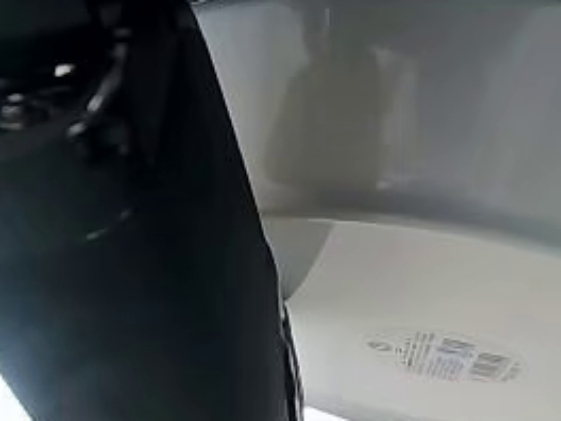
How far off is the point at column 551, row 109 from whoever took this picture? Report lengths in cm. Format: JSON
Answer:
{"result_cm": 9.2}
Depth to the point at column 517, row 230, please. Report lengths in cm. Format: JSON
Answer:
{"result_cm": 9.5}
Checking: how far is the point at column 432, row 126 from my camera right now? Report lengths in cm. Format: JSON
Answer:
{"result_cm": 9.4}
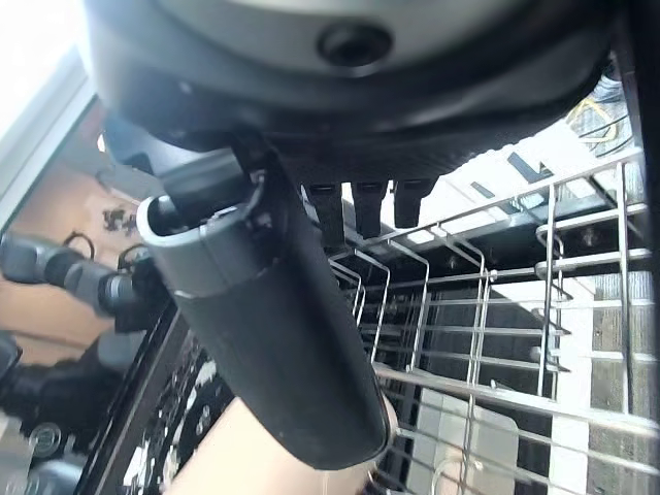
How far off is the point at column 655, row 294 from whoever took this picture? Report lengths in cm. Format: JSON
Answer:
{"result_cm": 12.3}
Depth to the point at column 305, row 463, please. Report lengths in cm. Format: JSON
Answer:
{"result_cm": 9.5}
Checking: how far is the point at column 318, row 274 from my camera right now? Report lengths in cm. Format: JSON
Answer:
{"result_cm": 7.0}
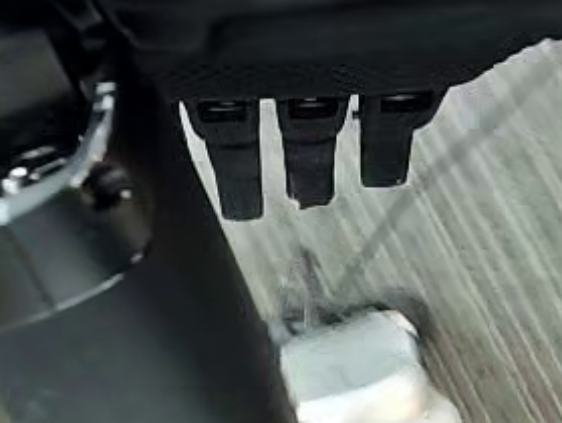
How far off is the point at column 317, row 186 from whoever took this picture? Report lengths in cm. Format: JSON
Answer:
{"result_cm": 15.0}
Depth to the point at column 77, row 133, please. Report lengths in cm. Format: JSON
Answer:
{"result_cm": 6.6}
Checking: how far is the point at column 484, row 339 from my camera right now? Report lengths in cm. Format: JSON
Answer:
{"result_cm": 64.7}
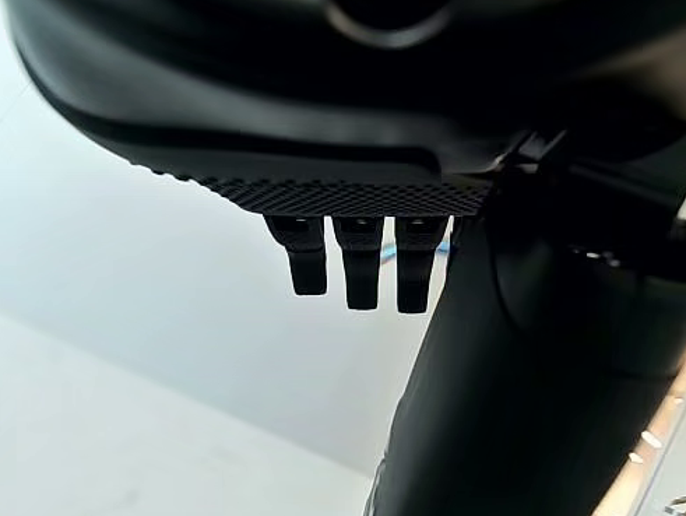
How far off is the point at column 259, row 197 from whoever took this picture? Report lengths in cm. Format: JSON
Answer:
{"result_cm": 8.5}
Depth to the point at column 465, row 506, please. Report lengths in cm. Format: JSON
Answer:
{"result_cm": 7.5}
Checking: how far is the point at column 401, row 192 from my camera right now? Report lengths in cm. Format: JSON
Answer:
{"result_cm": 7.6}
